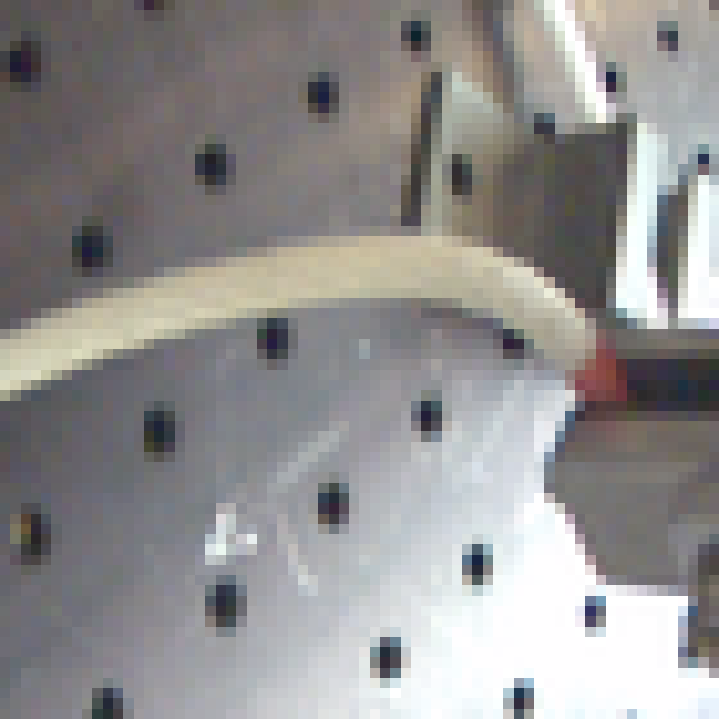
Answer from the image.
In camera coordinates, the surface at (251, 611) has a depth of 16.9 centimetres.
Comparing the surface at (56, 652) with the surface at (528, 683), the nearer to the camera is the surface at (56, 652).
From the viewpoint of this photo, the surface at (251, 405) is 17.1 centimetres away.
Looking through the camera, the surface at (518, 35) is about 20.7 centimetres away.
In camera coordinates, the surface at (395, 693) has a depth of 18.4 centimetres.
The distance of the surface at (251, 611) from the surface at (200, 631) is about 0.9 centimetres.
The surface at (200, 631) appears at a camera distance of 16.4 centimetres.
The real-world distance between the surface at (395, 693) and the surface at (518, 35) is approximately 9.8 centimetres.
